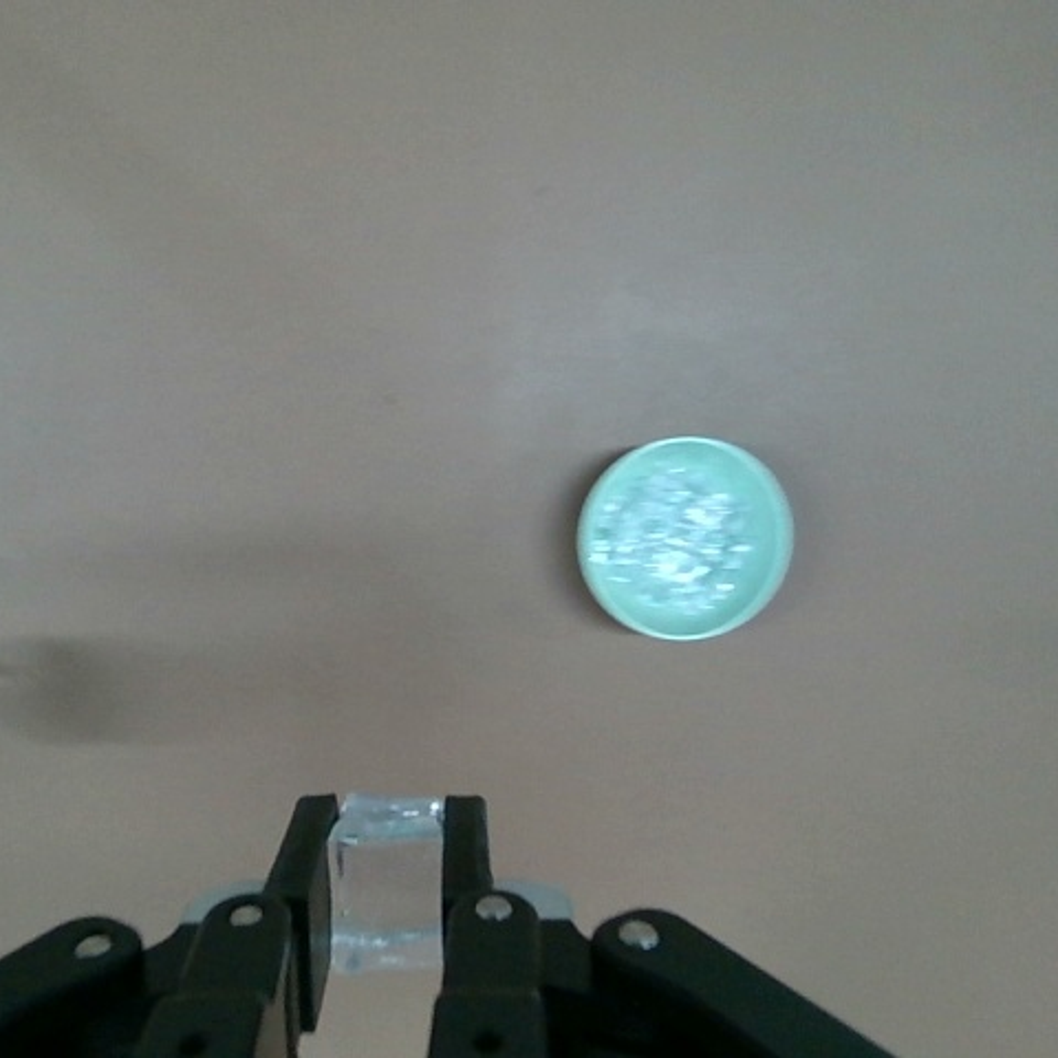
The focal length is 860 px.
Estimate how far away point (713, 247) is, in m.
0.588
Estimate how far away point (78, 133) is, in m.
0.589
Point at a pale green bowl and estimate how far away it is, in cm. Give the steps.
Position in the image: (732, 472)
Opposite edges: (578, 538), (792, 538)
Apparent span = 792 - 578 = 214 px
Real span ≈ 14.0 cm
Depth = focal length × real span / apparent span = 860 × 14.0 / 214 = 56.3 cm
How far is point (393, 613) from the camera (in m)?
0.623
